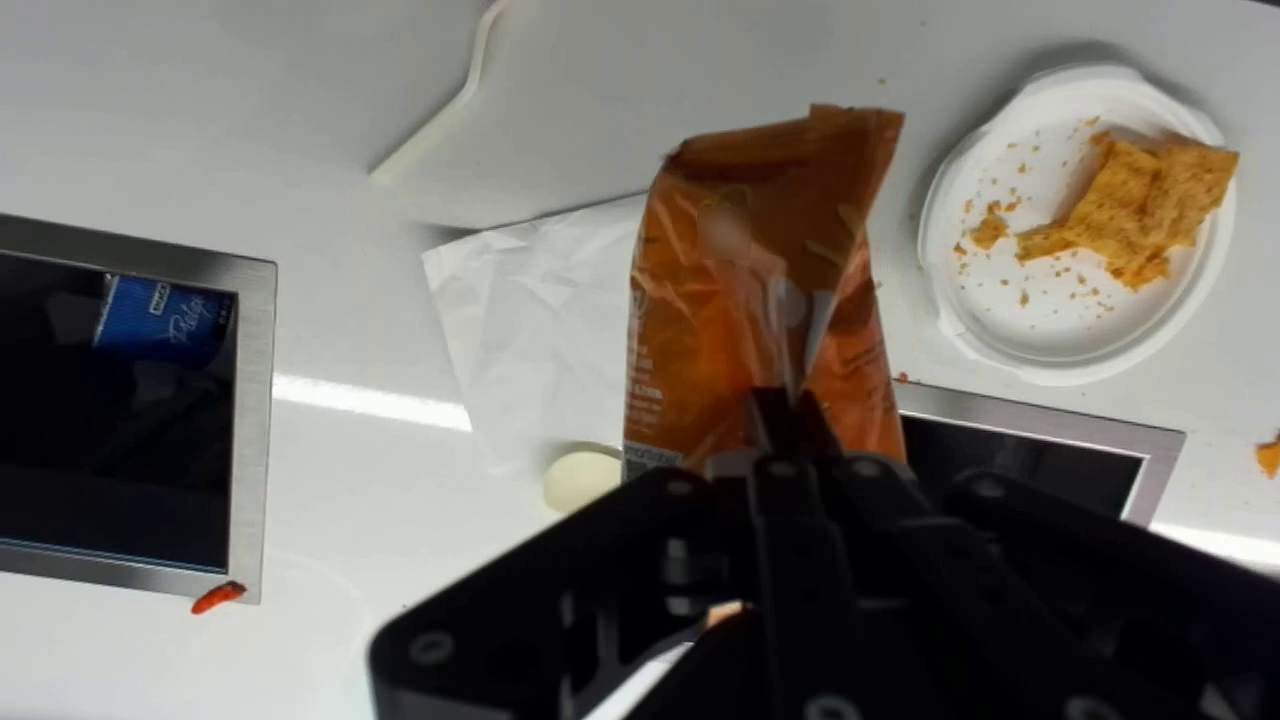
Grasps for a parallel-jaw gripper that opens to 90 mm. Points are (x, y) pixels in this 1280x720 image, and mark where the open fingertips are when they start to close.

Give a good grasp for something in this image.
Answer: [[1071, 270], [1167, 85]]

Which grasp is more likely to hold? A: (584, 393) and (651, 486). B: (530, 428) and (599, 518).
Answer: B

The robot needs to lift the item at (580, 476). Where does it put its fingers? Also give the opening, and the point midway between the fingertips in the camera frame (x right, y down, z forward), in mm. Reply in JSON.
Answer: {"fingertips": [[550, 436], [593, 503]], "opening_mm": 44, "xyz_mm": [-38, 56, 382]}

